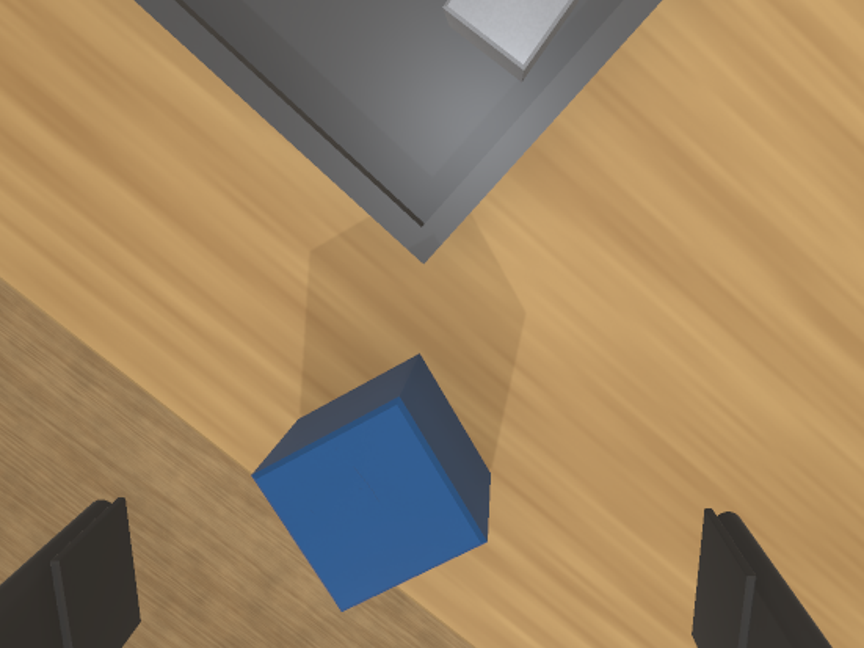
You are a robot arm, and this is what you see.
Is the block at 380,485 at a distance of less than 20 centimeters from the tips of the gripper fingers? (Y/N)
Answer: Y
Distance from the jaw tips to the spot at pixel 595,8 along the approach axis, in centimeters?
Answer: 11.4 centimeters
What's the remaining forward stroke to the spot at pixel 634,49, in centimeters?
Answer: 11.7 centimeters
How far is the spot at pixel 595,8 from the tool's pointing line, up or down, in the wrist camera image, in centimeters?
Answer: Up 10.1 centimeters
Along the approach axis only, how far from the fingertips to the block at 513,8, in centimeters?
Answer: 9.0 centimeters
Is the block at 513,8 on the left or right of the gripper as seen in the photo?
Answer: Right
